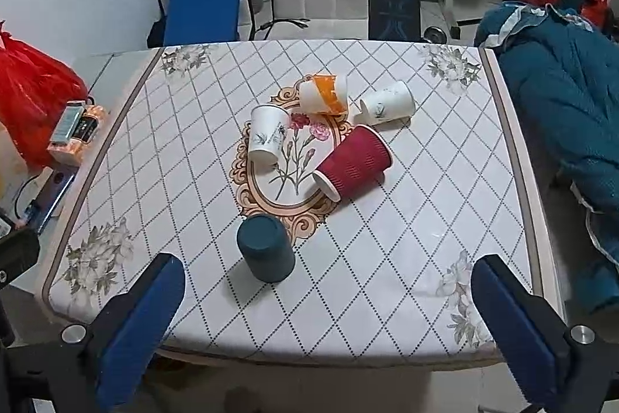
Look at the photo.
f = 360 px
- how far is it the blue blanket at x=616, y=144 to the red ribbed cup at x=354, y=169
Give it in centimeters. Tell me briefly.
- About 109.9 cm apart.
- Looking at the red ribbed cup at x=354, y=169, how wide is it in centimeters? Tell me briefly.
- Close to 8.5 cm.
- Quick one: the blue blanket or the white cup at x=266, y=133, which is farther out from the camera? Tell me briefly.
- The blue blanket is more distant.
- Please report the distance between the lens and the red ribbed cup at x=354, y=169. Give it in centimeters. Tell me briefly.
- The red ribbed cup at x=354, y=169 sits about 53.7 cm away.
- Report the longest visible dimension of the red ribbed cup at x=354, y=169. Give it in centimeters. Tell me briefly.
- About 12.1 cm, I think.
